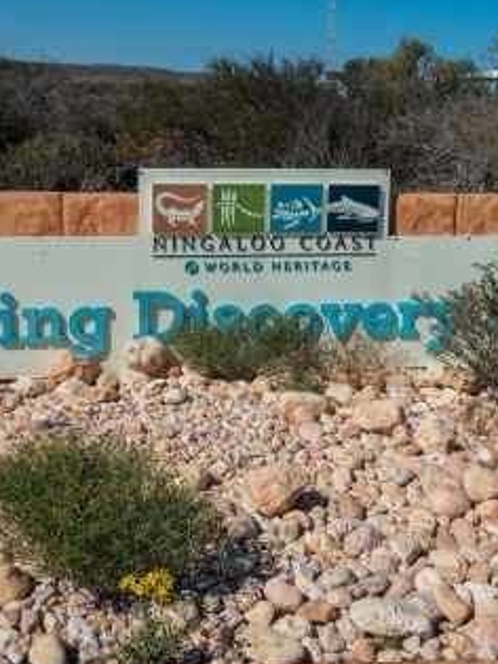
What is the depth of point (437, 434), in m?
4.961
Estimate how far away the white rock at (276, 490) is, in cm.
422.9
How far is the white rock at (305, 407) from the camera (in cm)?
525.8
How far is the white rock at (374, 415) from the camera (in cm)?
515.2
